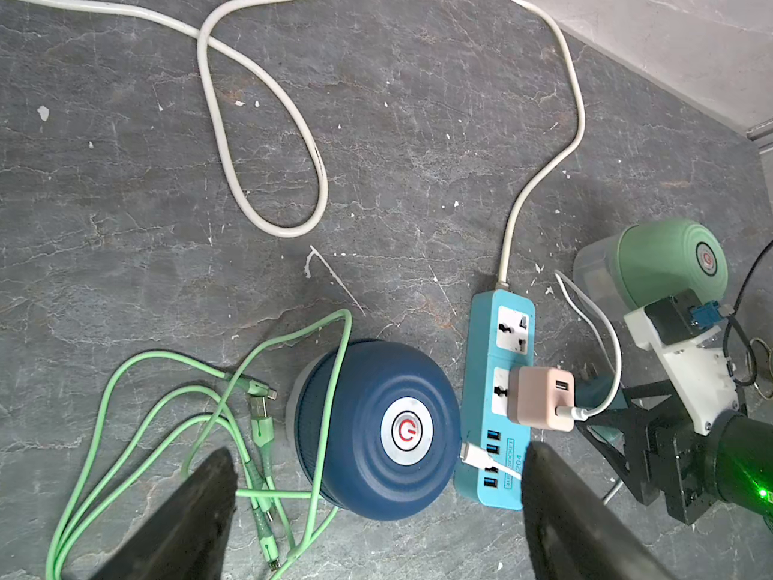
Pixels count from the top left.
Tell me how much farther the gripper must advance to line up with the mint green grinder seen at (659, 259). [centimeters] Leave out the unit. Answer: 25.0
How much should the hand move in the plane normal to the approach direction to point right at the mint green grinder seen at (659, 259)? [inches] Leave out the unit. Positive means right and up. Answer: 9.7, -3.3
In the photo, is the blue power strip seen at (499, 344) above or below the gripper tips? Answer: above
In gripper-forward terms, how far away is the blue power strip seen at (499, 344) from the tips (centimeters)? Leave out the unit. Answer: 20.6
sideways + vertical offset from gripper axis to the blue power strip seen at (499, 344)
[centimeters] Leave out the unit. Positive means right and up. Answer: 10.1, -13.6
